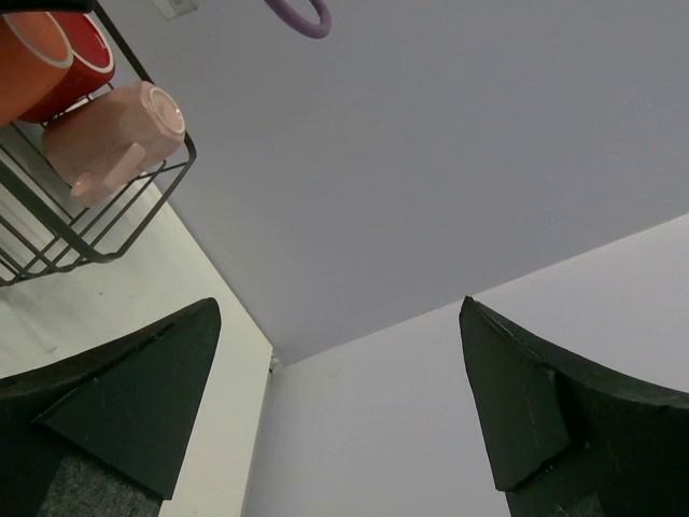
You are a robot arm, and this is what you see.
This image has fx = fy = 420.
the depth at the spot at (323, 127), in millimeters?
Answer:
557 mm
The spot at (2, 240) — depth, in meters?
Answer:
0.346 m
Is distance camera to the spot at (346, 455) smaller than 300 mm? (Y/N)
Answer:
N
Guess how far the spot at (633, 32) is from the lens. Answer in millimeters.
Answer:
503 mm
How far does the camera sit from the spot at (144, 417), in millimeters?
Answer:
99 mm
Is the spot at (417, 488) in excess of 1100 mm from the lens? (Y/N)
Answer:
N
